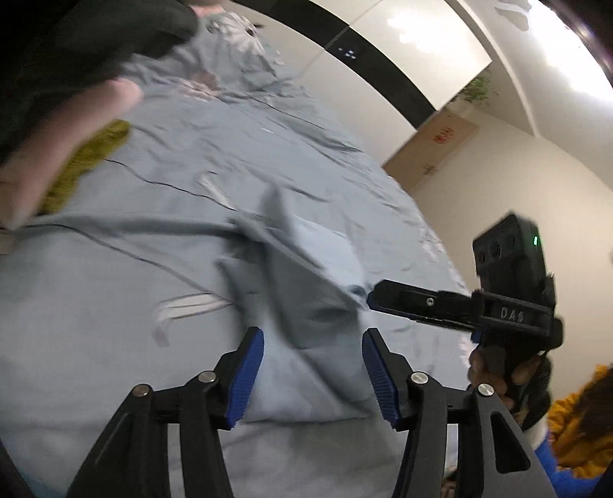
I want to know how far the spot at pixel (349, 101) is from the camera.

1460 millimeters

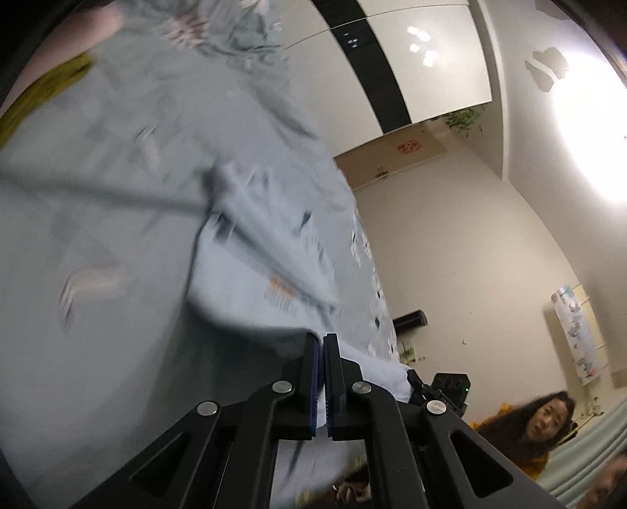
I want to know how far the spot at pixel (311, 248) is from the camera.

555 millimeters

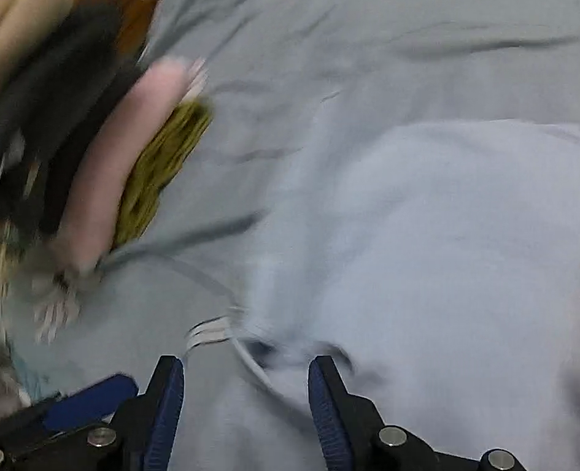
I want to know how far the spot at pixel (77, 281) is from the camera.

370 millimeters

